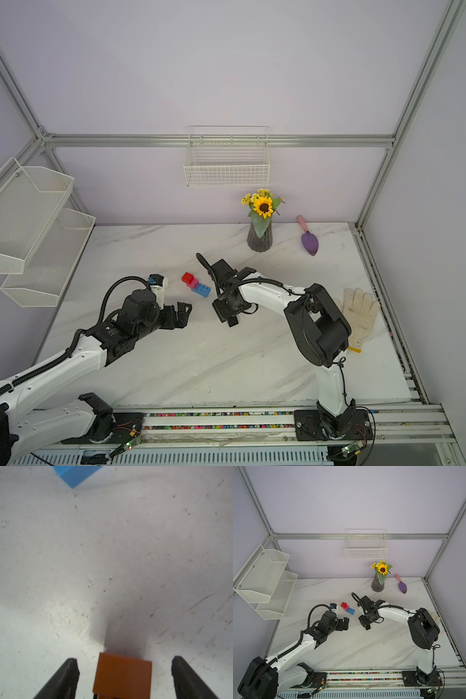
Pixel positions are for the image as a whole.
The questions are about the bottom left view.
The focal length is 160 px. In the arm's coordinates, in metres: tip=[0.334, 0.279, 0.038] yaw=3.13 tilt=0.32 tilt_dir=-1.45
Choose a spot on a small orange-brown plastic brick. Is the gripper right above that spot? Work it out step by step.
Small orange-brown plastic brick: at (122, 677)
Spot straight below the gripper: (123, 666)
Gap right in the picture ≈ -0.001 m
Gap up in the picture ≈ -0.003 m
Picture right, in the arm's axes = (cos(yaw), sin(yaw)) = (cos(3.13), sin(3.13)) = (-1.000, 0.012)
Picture up, in the arm's axes = (-sin(yaw), cos(yaw)) = (-0.012, -1.000)
Move = gap right · picture right + gap up · picture up = -0.001 · (-1.000, 0.012) + (-0.003) · (-0.012, -1.000) = (0.001, 0.003) m
Goal = tip + move = (0.334, 0.279) + (0.001, 0.003) = (0.335, 0.282) m
Distance to move = √(0.001² + 0.003²) = 0.003 m
Lined up (within 0.02 m)? 0.003 < 0.02, so yes
